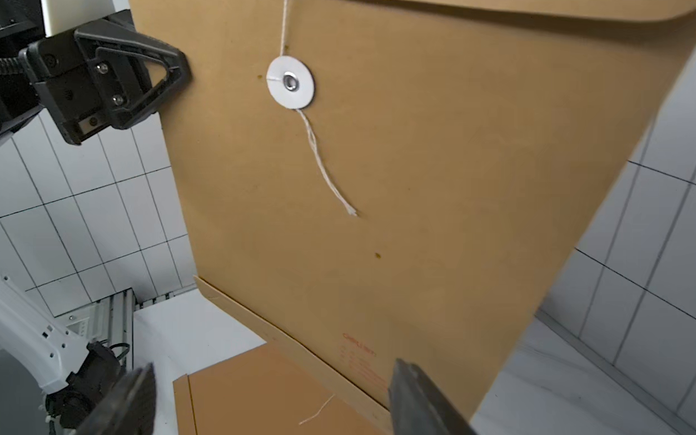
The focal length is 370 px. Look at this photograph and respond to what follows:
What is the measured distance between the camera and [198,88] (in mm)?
203

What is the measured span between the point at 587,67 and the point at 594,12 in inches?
0.63

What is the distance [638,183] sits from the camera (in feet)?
1.886

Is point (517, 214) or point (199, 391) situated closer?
point (517, 214)

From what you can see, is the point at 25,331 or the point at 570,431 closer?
the point at 25,331

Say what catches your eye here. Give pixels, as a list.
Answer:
- white string (287, 1)

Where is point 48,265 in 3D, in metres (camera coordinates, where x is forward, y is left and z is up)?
(0.681, 0.623, -0.098)

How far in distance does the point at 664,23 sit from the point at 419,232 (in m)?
0.099

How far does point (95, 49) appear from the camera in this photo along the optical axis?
0.654ft

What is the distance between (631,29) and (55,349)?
60.7cm

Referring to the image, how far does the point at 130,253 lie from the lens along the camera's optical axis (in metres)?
0.762

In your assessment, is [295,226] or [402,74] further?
[295,226]

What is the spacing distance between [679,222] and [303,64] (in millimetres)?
571

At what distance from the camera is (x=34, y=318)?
42.8 cm

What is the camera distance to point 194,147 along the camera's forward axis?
0.773 ft

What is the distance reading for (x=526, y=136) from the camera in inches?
5.18

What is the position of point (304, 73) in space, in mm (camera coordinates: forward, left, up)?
(158, 20, 59)

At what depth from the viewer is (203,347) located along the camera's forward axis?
69.8 centimetres
